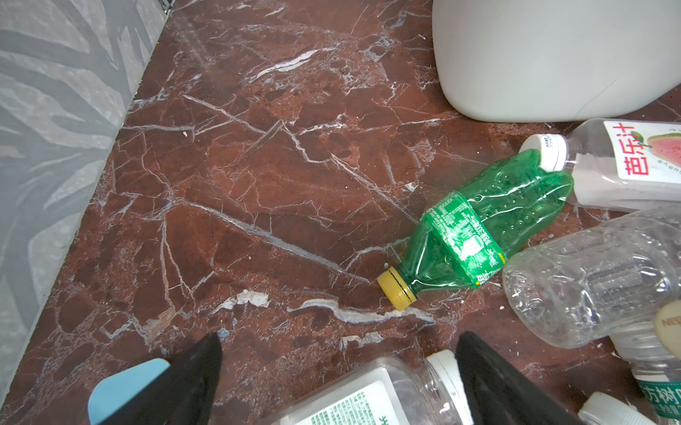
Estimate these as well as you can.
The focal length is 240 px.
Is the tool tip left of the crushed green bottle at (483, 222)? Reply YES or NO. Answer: YES.
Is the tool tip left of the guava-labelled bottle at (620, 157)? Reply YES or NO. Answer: YES.
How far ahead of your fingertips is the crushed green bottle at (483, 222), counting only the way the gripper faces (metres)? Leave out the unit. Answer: 0.099
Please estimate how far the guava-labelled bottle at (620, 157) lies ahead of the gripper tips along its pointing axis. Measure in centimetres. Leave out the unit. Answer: 11.5
